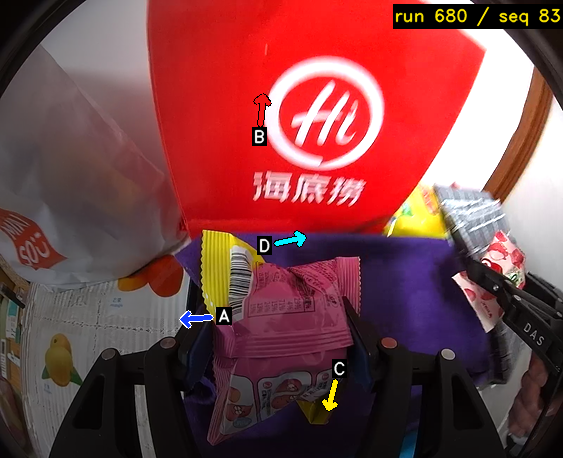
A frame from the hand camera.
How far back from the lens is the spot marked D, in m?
Maybe 0.213m.
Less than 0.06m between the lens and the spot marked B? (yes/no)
No
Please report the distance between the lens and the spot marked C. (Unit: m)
0.088m from the camera.
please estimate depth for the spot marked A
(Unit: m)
0.183m or so.
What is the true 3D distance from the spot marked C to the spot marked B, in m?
My estimate is 0.181m.
